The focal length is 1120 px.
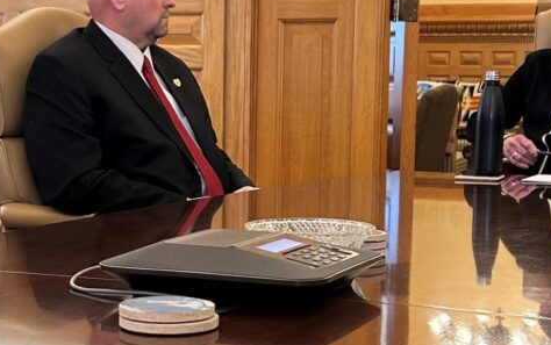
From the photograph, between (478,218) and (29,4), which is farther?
(29,4)

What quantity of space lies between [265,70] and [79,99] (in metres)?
1.88

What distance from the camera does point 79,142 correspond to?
248 cm

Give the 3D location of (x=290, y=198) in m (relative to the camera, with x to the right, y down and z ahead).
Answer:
(0.03, 0.05, 1.99)

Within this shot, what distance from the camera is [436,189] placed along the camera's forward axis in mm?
2234

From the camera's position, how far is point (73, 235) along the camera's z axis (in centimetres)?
148

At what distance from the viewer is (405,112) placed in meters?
4.13

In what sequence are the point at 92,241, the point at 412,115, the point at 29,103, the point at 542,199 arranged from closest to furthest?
the point at 92,241 → the point at 542,199 → the point at 29,103 → the point at 412,115

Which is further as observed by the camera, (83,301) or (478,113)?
(478,113)

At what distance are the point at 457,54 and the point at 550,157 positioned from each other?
5463mm

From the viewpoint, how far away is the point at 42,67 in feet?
8.31

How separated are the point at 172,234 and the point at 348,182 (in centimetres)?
94

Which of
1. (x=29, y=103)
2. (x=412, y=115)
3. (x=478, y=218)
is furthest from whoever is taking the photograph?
(x=412, y=115)

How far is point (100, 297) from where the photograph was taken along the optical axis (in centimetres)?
103

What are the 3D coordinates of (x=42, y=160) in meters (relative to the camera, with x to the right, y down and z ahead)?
(-0.51, -0.03, 2.44)

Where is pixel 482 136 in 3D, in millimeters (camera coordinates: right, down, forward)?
(470, -82, 2564)

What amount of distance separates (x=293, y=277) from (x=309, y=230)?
368 mm

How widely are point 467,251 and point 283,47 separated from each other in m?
3.00

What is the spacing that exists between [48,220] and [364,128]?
212 cm

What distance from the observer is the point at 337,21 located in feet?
13.9

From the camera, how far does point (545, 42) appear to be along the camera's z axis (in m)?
3.72

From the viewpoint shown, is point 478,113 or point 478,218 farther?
point 478,113

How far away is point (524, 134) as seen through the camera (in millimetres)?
3583
